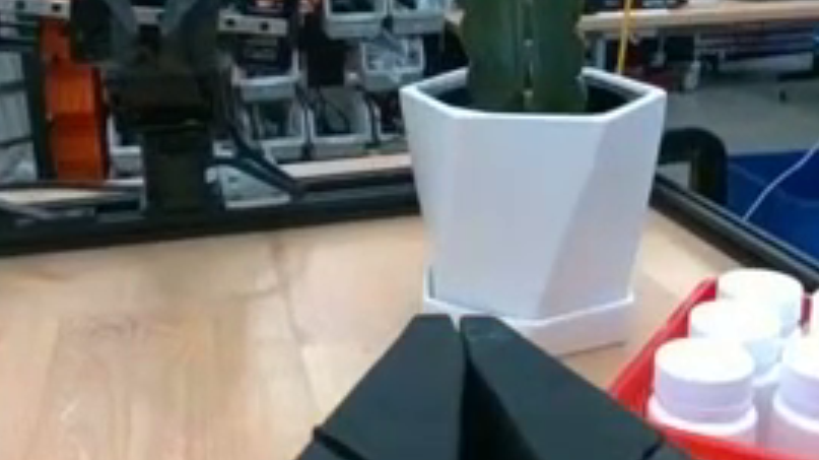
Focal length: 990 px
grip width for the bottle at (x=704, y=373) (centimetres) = 3.4
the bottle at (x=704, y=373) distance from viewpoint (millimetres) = 360
